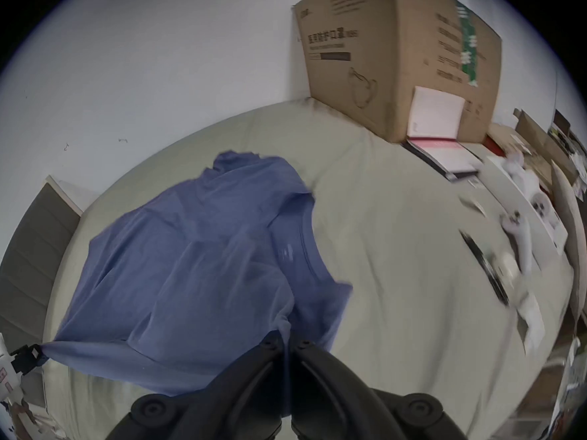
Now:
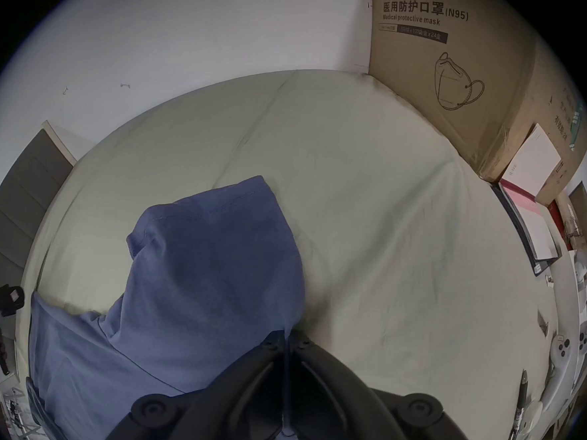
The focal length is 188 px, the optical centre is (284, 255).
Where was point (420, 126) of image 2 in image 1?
[342, 126]
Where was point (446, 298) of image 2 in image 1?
[355, 198]
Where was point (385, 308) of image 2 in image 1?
[319, 208]
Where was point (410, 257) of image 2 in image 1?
[329, 188]
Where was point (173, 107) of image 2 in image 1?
[171, 153]
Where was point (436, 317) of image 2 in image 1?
[350, 206]
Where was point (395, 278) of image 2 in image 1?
[322, 197]
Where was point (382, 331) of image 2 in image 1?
[320, 215]
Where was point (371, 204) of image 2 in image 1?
[306, 174]
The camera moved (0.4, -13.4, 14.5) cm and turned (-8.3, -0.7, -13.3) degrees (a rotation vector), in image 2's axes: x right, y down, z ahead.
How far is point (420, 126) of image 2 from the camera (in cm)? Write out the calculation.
In image 1: (342, 126)
Lens distortion: too large to triangulate
Depth by eye ≈ 22.9 cm
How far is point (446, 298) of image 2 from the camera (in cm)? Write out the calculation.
In image 1: (355, 198)
Lens distortion: too large to triangulate
Depth by eye ≈ 11.5 cm
